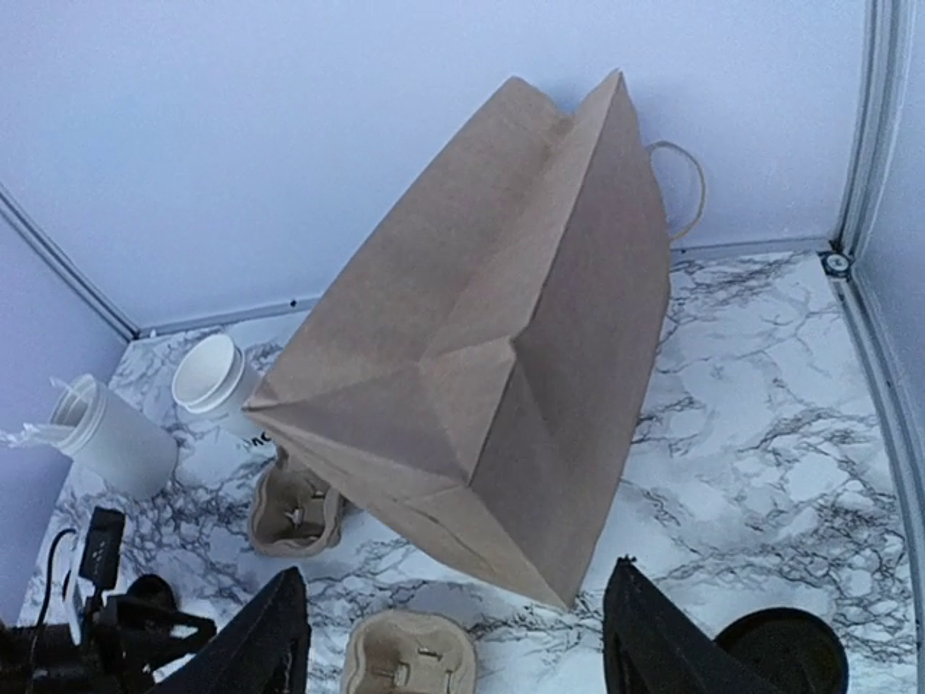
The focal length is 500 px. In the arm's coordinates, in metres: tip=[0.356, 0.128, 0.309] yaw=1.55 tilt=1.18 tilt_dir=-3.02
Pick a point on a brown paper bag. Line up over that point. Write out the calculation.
Brown paper bag: at (460, 383)
Spot straight below the gripper: (585, 660)
Gap right in the picture: about -0.013 m
Gap up in the picture: about 0.089 m
Picture right, in the arm's axes = (cos(yaw), sin(yaw)) = (cos(1.55), sin(1.55)) = (0.021, 1.000)
Picture up, in the arm's axes = (-sin(yaw), cos(yaw)) = (-1.000, 0.021)
Move = gap right * picture right + gap up * picture up = -0.013 * (0.021, 1.000) + 0.089 * (-1.000, 0.021) = (-0.089, -0.011) m
New position = tip + move = (0.356, 0.128) + (-0.089, -0.011) = (0.267, 0.117) m
Distance to move = sqrt((-0.089)^2 + (-0.011)^2) = 0.090 m
Lined up already (within 0.02 m)? 0.090 >= 0.02, so no
